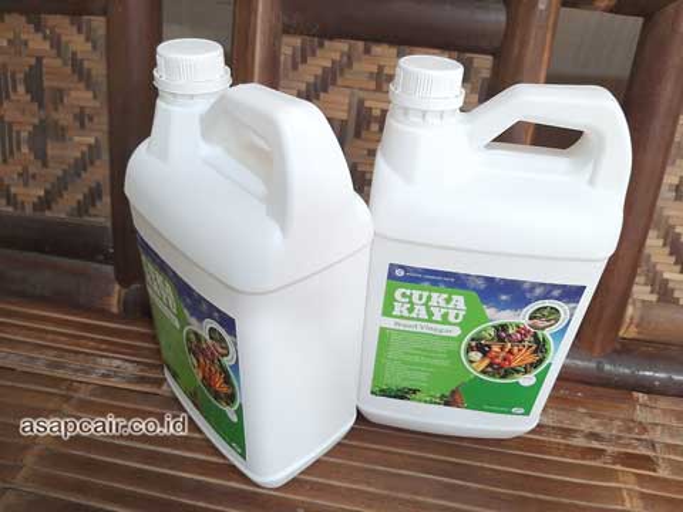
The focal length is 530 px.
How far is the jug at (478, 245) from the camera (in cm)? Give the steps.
Edges: (447, 57), (447, 435)
Physical size ≈ 31.9 cm
Apparent size = 435 − 57 = 378 px
Distance = focal length × physical size / apparent size = 530 × 31.9 / 378 = 44.7 cm
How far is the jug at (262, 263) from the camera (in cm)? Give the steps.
Edges: (181, 39), (277, 488)
Physical size ≈ 36.6 cm
Apparent size = √((277 − 181)² + (488 − 39)²) = 459 px
Distance = focal length × physical size / apparent size = 530 × 36.6 / 459 = 42.3 cm
